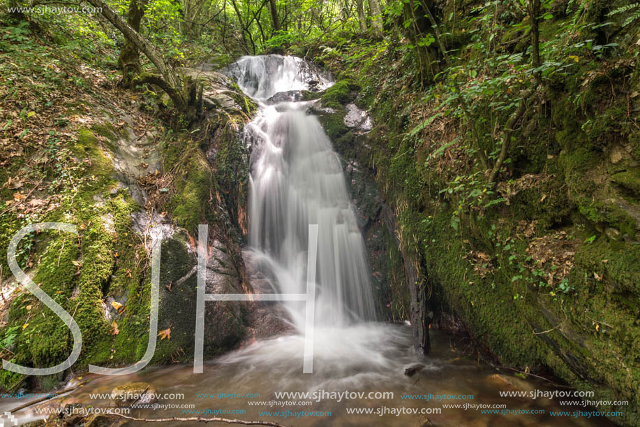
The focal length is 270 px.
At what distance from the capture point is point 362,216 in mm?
5684

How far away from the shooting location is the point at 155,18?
9633mm

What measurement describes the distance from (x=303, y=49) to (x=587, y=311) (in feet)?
43.4

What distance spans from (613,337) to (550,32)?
117 inches

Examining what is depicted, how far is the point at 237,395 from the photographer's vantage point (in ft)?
10.1

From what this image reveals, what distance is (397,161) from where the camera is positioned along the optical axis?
15.9 feet

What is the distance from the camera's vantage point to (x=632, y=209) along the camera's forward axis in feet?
6.65

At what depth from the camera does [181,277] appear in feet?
13.0

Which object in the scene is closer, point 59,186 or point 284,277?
point 59,186

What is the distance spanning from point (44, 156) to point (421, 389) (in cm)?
609

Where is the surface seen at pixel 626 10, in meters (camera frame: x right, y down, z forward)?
(2.35, -1.56, 2.09)

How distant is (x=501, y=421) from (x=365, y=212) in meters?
3.75

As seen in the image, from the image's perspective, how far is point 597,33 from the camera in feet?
7.38

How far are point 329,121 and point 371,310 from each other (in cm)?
453

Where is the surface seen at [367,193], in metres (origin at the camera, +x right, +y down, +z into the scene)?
(0.99, -0.41, 5.69)

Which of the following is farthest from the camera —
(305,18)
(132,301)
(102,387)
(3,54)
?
(305,18)

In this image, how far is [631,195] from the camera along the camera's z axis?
6.73ft

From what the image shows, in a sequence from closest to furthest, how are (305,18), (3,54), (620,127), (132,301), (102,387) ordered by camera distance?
(620,127)
(102,387)
(132,301)
(3,54)
(305,18)

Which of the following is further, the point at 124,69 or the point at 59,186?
the point at 124,69

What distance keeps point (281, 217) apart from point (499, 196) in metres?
4.17

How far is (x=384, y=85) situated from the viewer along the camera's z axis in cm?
599

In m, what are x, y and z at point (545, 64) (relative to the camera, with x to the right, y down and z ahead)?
(1.82, -1.20, 2.21)

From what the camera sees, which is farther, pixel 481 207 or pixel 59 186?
pixel 59 186
